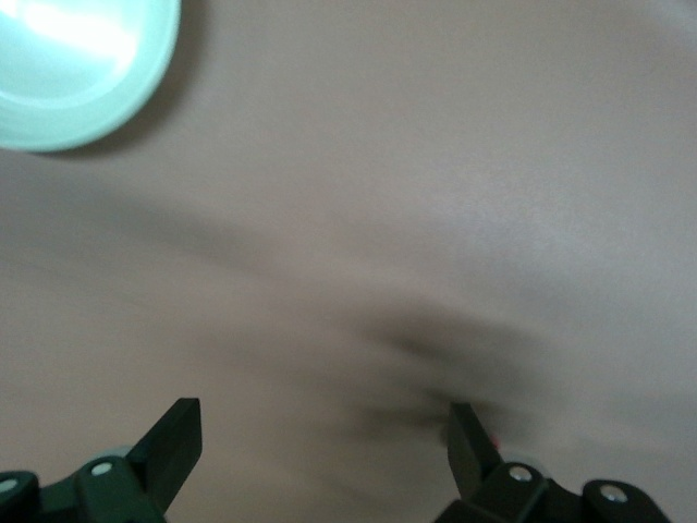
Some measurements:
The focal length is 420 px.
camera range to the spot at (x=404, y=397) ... 35.9 cm
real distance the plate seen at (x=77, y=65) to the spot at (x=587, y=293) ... 41.3 cm
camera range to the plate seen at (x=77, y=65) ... 27.3 cm
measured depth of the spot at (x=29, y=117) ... 27.6 cm
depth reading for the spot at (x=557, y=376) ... 36.7 cm
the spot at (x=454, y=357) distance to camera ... 35.4 cm
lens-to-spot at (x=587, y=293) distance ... 35.0 cm
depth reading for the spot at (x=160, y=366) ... 33.5 cm
